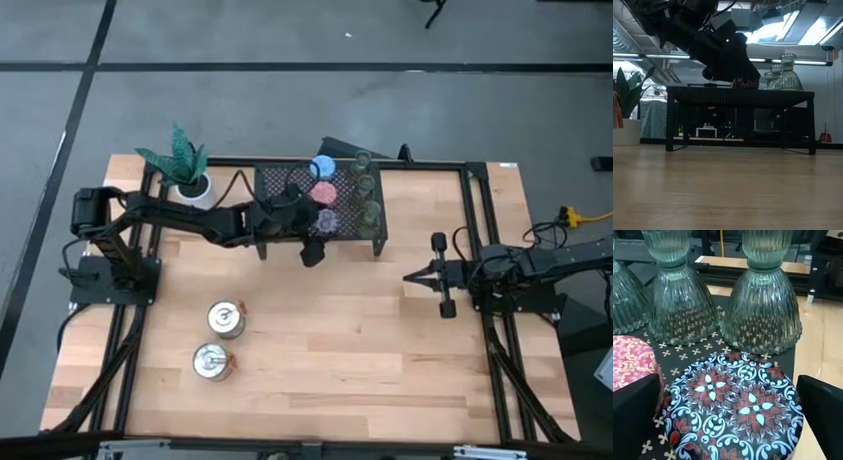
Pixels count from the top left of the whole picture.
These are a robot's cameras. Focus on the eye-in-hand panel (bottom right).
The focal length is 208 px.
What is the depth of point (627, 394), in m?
0.078
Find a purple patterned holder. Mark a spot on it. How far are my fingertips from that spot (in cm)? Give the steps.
Where the fingertips would meet: pixel (727, 383), depth ≈ 11.0 cm
Purple patterned holder: pixel (735, 406), depth ≈ 9.3 cm
Forward = object depth − fingertip depth = 9.3 − 11.0 = -1.7 cm
Right of the fingertips ≈ 0.2 cm
Down from the fingertips ≈ 0.7 cm
Straight-line distance = √(forward² + right² + down²) = √((-1.7)² + 0.2² + 0.7²) = 1.8 cm
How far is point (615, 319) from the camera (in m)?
0.193
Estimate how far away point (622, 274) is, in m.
0.189
